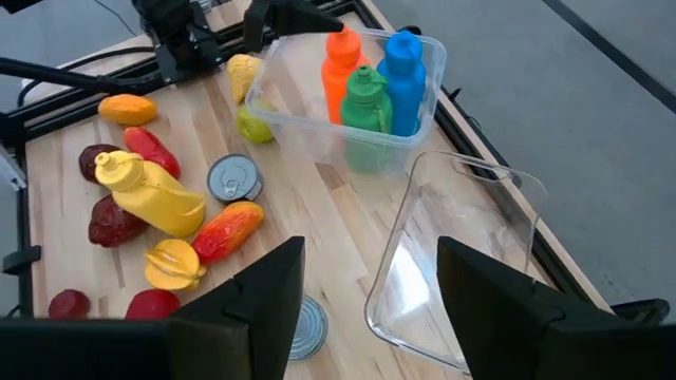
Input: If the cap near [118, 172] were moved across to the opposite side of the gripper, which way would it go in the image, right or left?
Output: right
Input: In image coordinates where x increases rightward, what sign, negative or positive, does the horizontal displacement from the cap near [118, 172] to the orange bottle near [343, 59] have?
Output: positive
